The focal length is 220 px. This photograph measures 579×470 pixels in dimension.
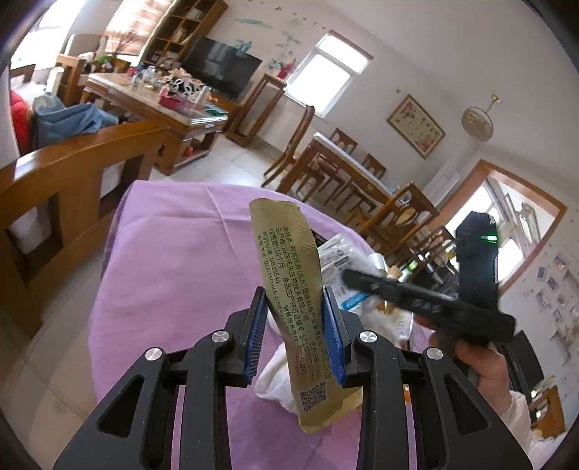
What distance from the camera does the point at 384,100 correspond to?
2.705 metres

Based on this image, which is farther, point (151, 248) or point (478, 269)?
point (151, 248)

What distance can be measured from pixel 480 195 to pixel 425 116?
5.913 ft

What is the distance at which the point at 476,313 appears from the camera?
0.115m

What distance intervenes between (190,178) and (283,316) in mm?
1786

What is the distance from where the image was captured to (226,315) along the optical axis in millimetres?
188

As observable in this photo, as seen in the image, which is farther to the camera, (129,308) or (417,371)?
(129,308)

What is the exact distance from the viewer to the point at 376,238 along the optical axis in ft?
6.473

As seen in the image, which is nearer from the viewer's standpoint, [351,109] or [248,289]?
[248,289]

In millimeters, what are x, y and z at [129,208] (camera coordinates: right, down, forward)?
(-174, -37, 195)

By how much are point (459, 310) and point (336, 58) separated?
3762mm

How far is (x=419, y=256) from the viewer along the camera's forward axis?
103.15 inches

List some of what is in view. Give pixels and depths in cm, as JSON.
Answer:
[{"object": "purple-clothed table", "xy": [174, 260], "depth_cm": 19.2}]

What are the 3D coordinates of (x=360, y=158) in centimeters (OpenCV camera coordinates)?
(108.9, -130.8, 321.6)

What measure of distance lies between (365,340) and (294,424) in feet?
0.435

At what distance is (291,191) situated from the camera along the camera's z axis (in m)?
2.599

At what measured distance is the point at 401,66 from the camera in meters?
2.332

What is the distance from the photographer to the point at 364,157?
319.7 centimetres
